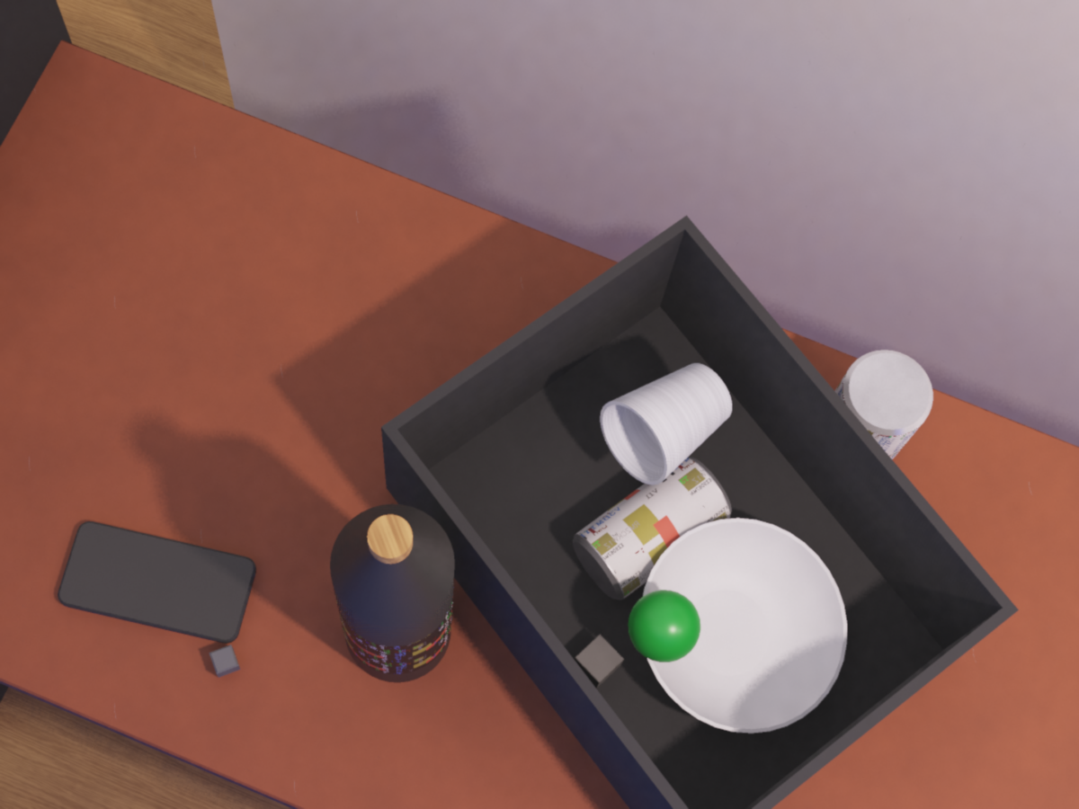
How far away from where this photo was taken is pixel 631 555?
1472mm

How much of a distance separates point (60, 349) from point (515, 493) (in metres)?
0.411

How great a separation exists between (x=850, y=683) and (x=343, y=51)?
96.5 cm

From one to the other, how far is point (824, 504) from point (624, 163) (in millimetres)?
617

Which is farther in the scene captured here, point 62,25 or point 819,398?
point 62,25

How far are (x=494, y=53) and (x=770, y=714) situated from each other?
2.645 ft

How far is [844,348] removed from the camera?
88.75 inches

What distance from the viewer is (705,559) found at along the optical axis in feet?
4.959

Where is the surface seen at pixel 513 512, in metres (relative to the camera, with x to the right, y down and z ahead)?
(-0.022, 0.092, 1.543)

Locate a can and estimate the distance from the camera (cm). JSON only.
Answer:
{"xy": [887, 396], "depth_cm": 148.1}

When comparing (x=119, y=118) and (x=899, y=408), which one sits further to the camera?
(x=119, y=118)

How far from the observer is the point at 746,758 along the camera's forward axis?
4.884 ft

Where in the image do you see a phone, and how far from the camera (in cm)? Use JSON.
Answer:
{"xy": [157, 582], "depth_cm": 150.2}

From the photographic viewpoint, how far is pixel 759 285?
218.8 cm

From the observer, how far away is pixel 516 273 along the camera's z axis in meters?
1.616

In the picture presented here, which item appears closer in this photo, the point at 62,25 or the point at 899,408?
the point at 899,408

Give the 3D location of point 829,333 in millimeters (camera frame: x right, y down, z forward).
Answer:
(355, -88, 2232)

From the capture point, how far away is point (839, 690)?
1511 millimetres

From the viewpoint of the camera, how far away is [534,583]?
1.525 m
